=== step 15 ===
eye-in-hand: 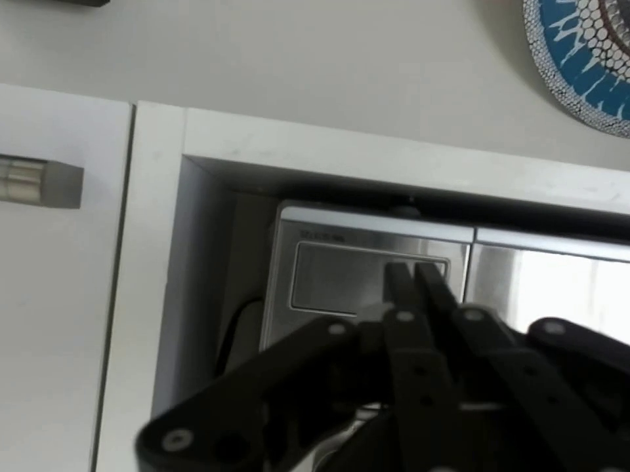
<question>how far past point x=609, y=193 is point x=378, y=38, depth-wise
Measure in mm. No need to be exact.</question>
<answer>Depth difference is 360 millimetres.</answer>
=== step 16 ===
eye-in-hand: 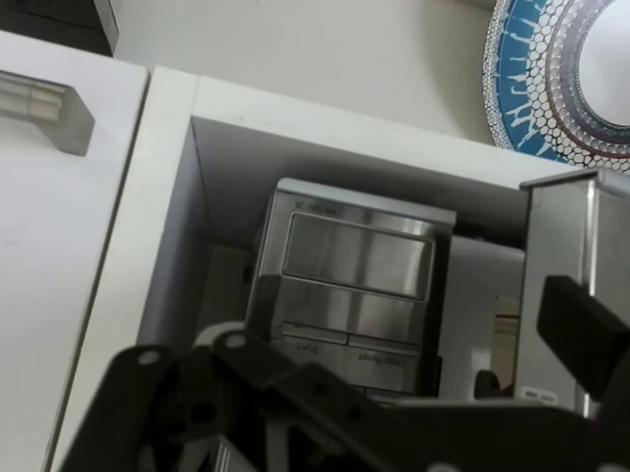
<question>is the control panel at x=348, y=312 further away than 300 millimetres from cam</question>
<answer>no</answer>
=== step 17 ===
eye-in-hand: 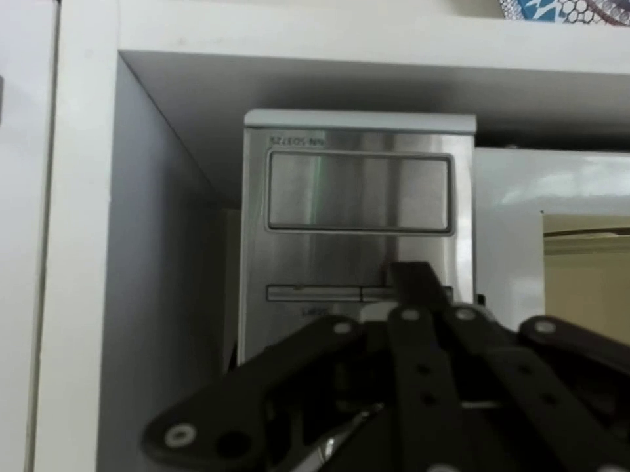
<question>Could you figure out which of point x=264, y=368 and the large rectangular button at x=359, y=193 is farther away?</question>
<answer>The farther one is the large rectangular button at x=359, y=193.</answer>
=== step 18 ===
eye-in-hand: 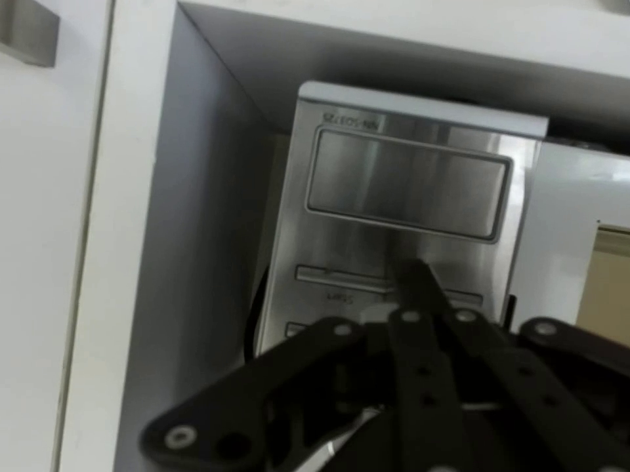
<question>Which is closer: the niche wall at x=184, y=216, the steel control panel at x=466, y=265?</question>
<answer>The steel control panel is closest.</answer>
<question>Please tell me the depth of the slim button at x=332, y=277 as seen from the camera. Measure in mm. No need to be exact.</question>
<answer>171 millimetres or so.</answer>
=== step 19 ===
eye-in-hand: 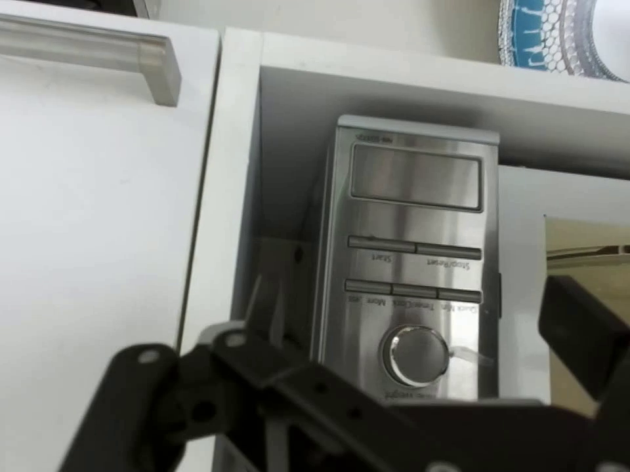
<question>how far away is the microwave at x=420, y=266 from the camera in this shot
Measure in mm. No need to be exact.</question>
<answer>Roughly 234 millimetres.</answer>
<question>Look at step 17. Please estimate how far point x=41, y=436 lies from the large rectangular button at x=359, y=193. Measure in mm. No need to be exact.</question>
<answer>roughly 132 millimetres</answer>
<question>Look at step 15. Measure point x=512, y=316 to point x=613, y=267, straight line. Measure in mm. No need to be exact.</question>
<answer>Just about 54 millimetres.</answer>
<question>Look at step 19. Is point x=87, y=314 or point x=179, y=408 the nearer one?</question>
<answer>The nearer one is point x=179, y=408.</answer>
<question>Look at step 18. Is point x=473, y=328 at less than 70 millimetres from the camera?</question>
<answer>no</answer>
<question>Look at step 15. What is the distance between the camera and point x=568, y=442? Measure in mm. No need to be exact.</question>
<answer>About 75 millimetres from the camera.</answer>
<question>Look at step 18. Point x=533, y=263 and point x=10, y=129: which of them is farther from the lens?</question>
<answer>Point x=533, y=263, it's more distant.</answer>
